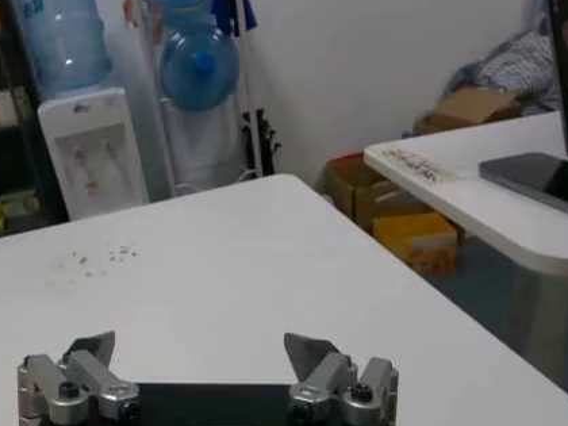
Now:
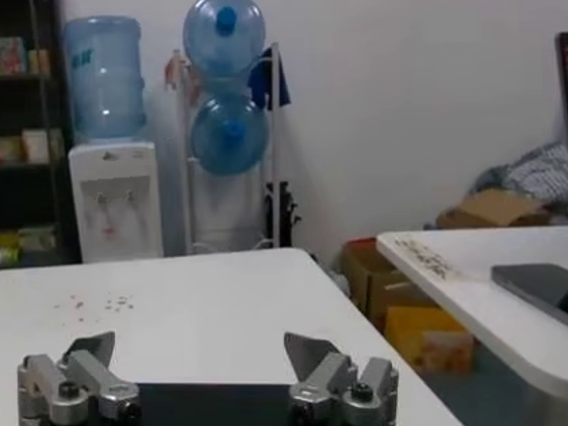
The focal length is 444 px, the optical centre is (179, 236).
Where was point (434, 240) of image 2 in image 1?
[420, 145]
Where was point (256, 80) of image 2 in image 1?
[219, 5]
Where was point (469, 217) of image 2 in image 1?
[446, 118]
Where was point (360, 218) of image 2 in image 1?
[338, 136]
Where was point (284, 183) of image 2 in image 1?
[260, 110]
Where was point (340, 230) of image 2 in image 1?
[319, 151]
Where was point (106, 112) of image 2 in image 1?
[69, 62]
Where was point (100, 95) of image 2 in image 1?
[60, 44]
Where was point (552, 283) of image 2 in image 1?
[537, 170]
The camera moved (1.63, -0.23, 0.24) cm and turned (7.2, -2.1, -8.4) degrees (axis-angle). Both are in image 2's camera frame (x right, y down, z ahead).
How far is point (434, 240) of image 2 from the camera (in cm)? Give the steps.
Same point in image 1: (420, 145)
Lens distortion: small
Without the rotation = (420, 145) rotated by (-7.2, 2.1, 8.4) degrees = (445, 238)
Shift in x = 445 - 434 = 11 px
Pixels from centre = 445 - 179 = 266 px
Depth = (focal length * move right - pixels from centre * move ahead) / shift = (444 * 1.63 - 266 * 0.24) / 11 = (723.72 - 63.84) / 11 = 659.88 / 11 = 60.0 cm
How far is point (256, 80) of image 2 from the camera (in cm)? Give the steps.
Same point in image 1: (219, 5)
Lens distortion: small
Without the rotation = (219, 5) rotated by (-7.2, 2.1, 8.4) degrees = (261, 80)
Shift in x = 261 - 256 = 5 px, too small to triangulate
Depth by eye ~ 154.7 cm
